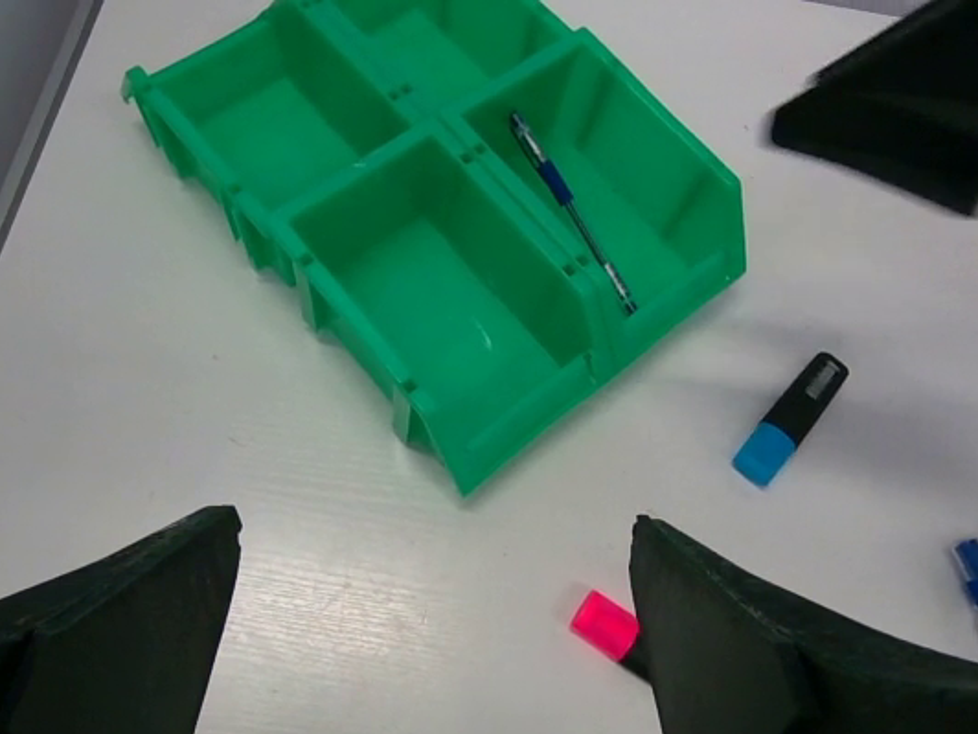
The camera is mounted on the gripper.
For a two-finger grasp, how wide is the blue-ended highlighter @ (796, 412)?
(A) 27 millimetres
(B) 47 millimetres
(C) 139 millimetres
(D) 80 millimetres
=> A
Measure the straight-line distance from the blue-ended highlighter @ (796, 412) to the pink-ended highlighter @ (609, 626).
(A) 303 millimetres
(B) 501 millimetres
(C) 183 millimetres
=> C
